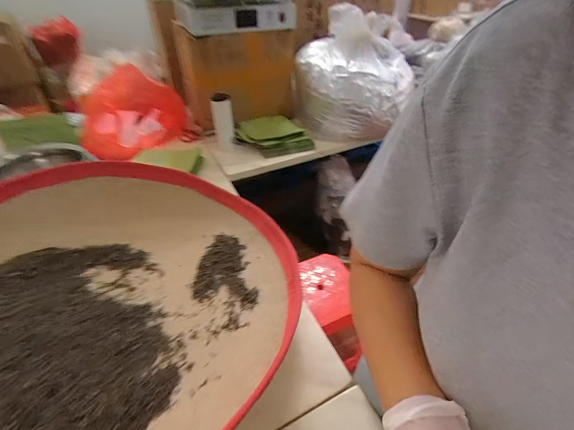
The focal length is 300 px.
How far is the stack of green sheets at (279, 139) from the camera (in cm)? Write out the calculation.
Edges: (240, 142), (305, 130)
Real size ≈ 27.9 cm
Apparent size = √((305 - 240)² + (142 - 130)²) = 66 px
Depth = focal length · real size / apparent size = 300 · 27.9 / 66 = 126.8 cm
